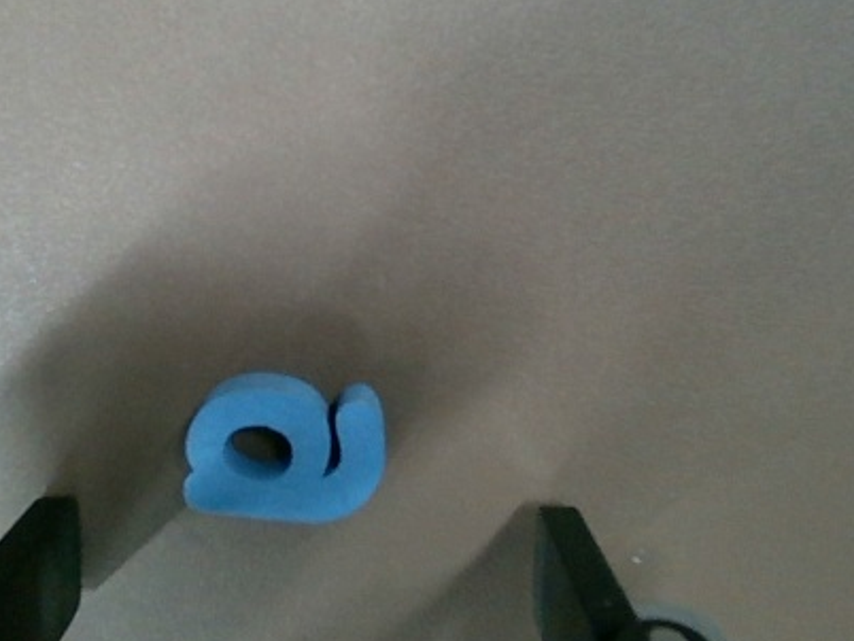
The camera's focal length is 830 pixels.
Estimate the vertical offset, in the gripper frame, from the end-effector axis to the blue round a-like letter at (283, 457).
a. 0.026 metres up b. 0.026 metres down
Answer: a
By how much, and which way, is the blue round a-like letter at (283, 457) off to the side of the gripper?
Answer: 0.003 metres to the left
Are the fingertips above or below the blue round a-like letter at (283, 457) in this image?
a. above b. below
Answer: b
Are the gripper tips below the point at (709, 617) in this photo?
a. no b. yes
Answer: a
